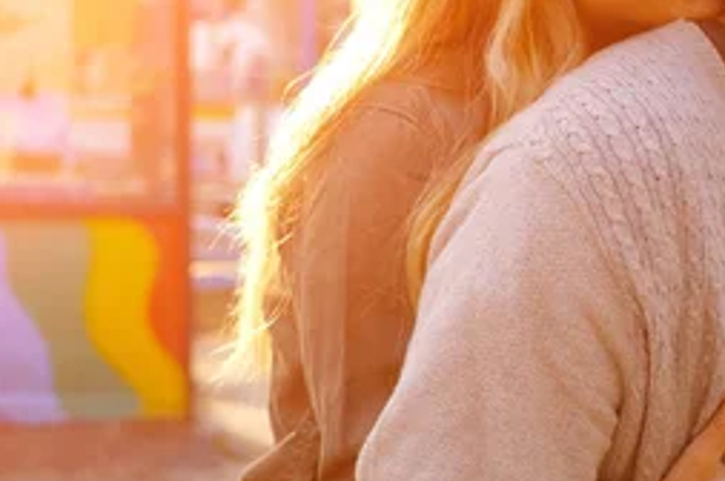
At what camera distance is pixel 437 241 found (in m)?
1.56

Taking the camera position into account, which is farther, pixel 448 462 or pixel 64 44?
pixel 64 44

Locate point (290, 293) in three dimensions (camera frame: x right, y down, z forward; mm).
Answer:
(-82, 61, 1930)

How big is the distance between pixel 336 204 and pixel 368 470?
43 centimetres

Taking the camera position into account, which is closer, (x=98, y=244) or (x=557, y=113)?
(x=557, y=113)

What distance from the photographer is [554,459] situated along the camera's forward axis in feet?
4.73

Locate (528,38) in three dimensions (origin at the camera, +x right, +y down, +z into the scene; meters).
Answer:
(0.19, -0.23, 1.88)

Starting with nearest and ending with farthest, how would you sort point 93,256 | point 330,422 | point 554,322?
point 554,322
point 330,422
point 93,256

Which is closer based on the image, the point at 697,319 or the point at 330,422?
the point at 697,319

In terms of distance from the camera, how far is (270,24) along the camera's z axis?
2389cm

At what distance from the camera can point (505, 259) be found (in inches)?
56.1

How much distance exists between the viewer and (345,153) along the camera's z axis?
6.07ft

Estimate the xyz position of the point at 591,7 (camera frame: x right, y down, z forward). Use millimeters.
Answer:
(293, -299, 2104)

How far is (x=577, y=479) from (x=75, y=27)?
243 inches

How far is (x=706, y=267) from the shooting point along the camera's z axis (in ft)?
4.90

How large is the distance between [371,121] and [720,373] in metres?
0.53

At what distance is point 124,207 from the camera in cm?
718

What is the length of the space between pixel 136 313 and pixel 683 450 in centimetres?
583

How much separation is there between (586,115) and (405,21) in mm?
534

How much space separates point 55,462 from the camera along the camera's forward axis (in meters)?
6.69

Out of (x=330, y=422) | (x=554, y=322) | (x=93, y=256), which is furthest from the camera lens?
(x=93, y=256)

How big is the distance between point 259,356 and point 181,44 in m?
5.18

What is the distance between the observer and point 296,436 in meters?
1.92
